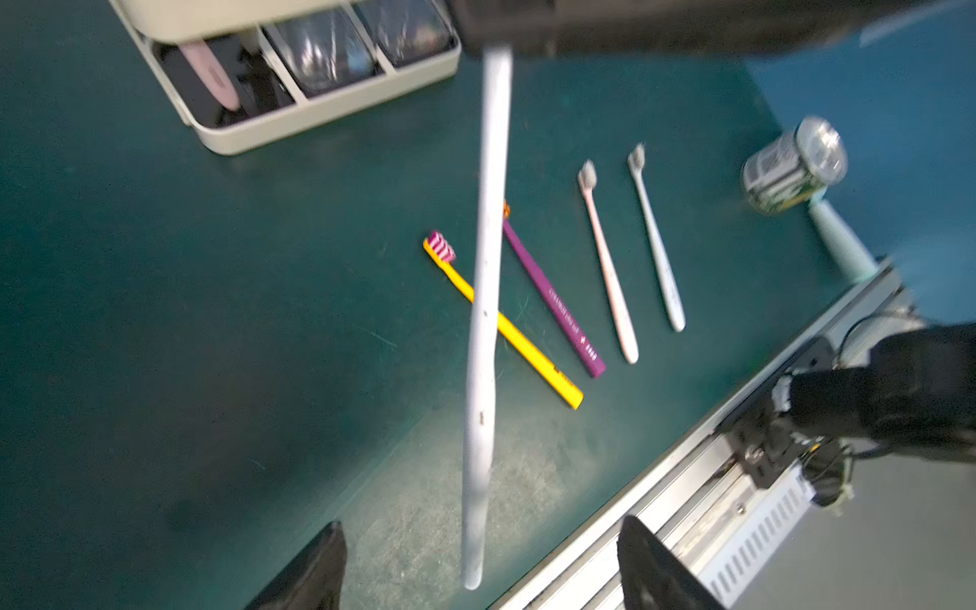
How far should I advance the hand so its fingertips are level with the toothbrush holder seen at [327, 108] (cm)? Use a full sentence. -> Measured along the approach axis, the fingertips are short of the toothbrush holder seen at [327, 108] by 23.8 cm.
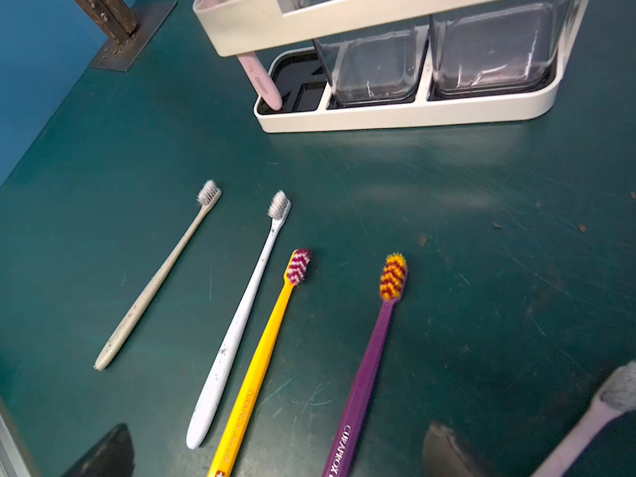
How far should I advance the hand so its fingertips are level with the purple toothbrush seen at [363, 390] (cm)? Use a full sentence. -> Measured along the approach axis, the fingertips are short of the purple toothbrush seen at [363, 390] by 7.3 cm.
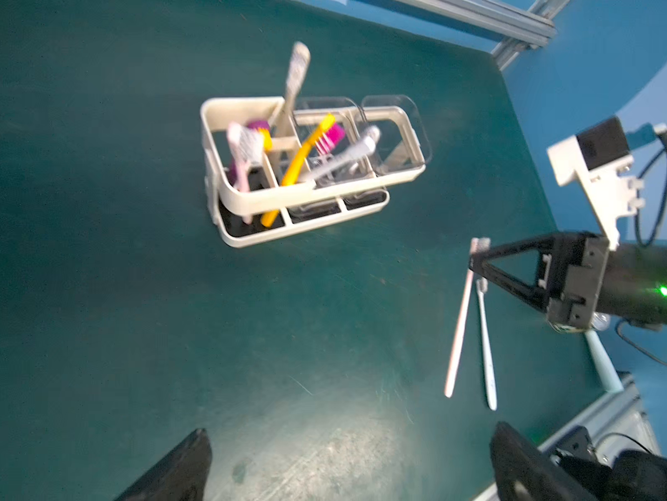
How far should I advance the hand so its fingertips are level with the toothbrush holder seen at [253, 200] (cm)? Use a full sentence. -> Measured along the approach axis, the fingertips are short of the toothbrush holder seen at [253, 200] by 15.8 cm.
